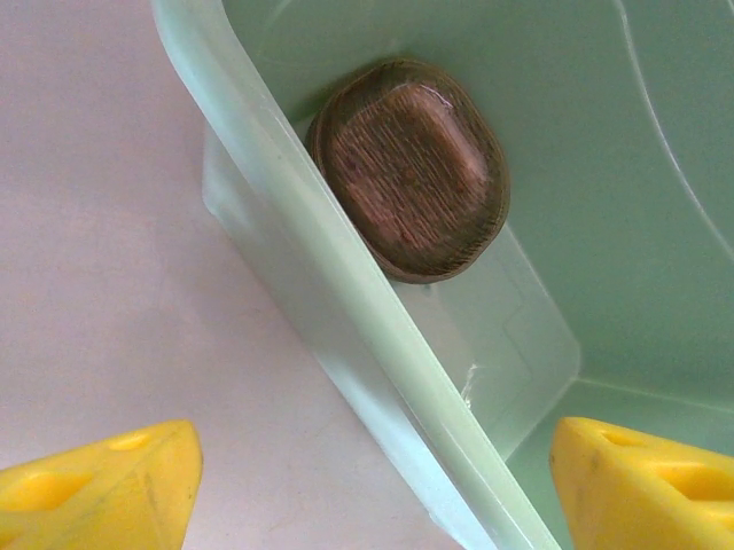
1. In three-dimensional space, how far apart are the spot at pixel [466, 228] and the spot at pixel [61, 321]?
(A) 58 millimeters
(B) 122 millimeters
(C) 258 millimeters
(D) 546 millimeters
C
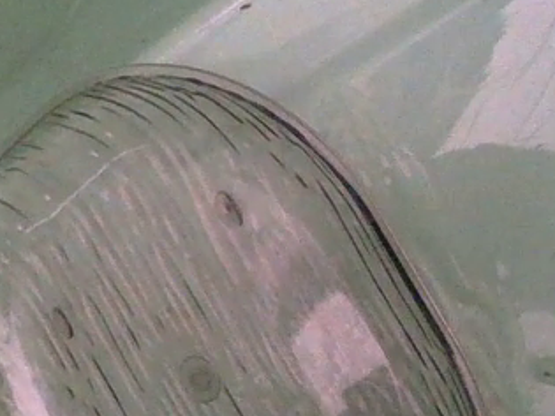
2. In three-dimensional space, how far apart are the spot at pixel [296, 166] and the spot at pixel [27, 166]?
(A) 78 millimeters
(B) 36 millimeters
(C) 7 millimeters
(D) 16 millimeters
A
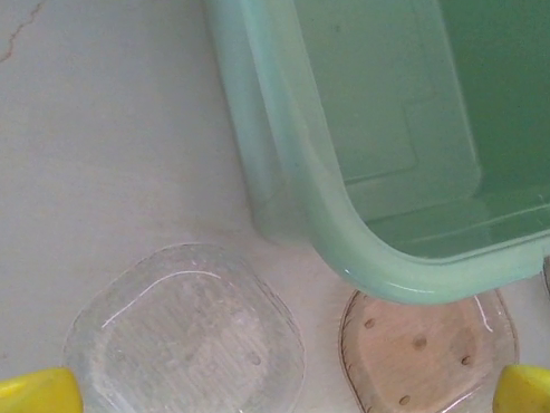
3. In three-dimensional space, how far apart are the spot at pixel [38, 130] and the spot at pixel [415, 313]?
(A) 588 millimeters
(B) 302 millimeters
B
